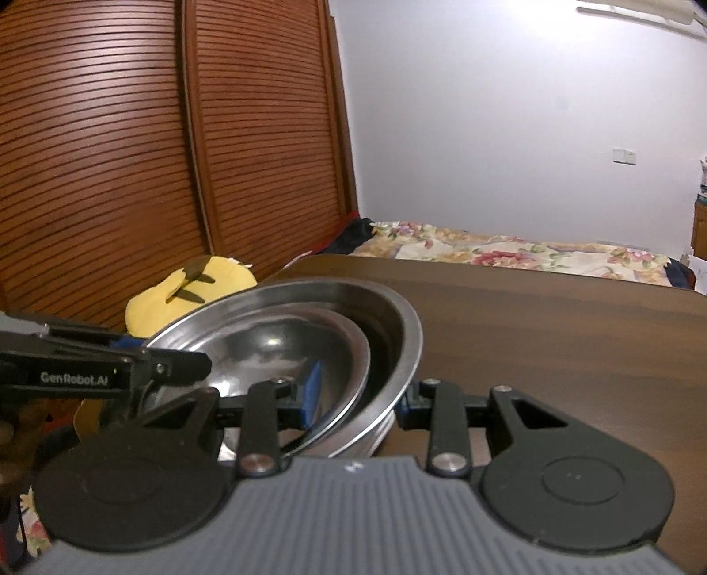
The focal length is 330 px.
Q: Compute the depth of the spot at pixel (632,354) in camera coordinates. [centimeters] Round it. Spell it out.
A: twenty-two centimetres
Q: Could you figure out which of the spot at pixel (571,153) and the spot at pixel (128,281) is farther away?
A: the spot at pixel (571,153)
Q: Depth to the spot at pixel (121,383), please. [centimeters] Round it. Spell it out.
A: twelve centimetres
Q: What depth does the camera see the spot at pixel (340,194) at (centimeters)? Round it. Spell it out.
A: one hundred forty-seven centimetres
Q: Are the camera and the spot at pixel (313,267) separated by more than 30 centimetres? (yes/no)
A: yes
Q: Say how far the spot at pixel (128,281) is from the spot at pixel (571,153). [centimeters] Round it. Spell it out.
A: two hundred thirty-three centimetres
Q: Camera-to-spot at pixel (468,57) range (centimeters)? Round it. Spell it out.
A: one hundred sixty-seven centimetres
